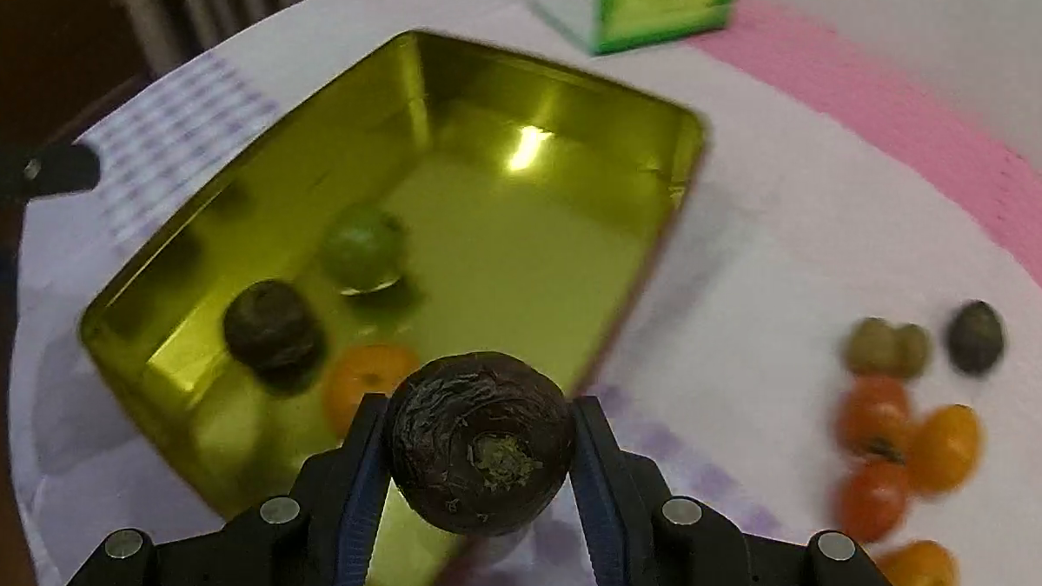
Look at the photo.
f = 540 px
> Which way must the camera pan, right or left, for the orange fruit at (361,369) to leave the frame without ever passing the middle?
Right
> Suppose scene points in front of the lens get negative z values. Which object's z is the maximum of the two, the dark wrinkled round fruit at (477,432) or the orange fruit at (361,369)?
The dark wrinkled round fruit
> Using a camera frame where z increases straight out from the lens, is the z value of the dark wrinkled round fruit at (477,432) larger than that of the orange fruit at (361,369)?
No
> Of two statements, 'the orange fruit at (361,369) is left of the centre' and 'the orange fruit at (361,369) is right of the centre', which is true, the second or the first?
The first
